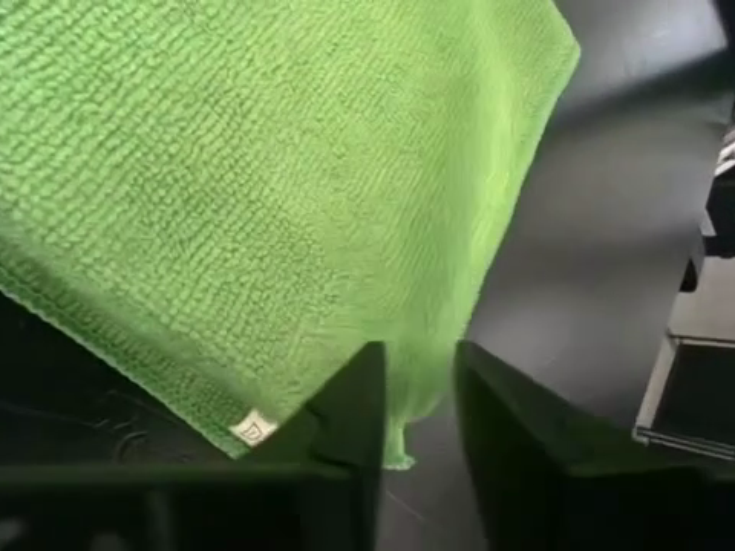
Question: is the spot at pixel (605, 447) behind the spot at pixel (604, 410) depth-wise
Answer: No

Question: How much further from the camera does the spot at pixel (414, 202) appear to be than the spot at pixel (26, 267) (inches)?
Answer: 2.6 in

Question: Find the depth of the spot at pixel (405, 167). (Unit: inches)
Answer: 6.5 in

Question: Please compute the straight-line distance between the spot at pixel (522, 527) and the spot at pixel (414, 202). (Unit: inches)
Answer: 4.6 in

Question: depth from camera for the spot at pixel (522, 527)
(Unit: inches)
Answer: 2.7 in

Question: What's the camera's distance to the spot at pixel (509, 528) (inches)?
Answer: 2.9 in

